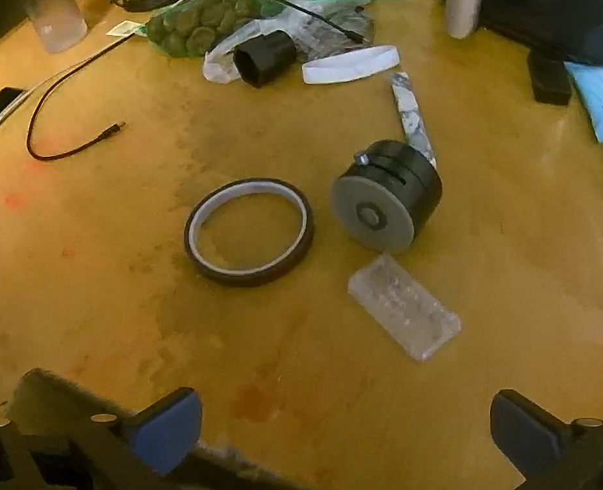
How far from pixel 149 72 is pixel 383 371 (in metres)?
0.415

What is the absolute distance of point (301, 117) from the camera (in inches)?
15.71

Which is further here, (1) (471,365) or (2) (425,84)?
(2) (425,84)

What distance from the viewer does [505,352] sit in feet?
0.824

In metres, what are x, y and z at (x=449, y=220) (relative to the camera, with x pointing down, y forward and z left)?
(-0.017, 0.311, -0.097)

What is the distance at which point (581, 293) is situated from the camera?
0.857 feet

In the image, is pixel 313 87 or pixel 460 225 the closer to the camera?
pixel 460 225

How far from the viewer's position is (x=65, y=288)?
1.114ft

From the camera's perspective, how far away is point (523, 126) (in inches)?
13.91

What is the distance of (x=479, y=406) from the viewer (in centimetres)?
23.6

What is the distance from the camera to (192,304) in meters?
0.309

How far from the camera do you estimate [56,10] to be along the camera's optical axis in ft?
1.868

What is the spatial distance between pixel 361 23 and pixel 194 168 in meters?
0.232

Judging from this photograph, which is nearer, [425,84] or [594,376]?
[594,376]

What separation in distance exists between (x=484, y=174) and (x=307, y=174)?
12.9 cm

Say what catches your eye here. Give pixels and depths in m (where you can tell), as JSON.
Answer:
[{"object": "dark tape ring", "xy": [249, 229]}, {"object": "grey-black cylinder", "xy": [385, 205], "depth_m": 0.269}, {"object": "clear plastic case", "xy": [405, 305]}]

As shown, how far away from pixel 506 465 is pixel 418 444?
0.049 meters

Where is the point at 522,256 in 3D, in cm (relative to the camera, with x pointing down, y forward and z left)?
(0.6, 28.5, -13.9)
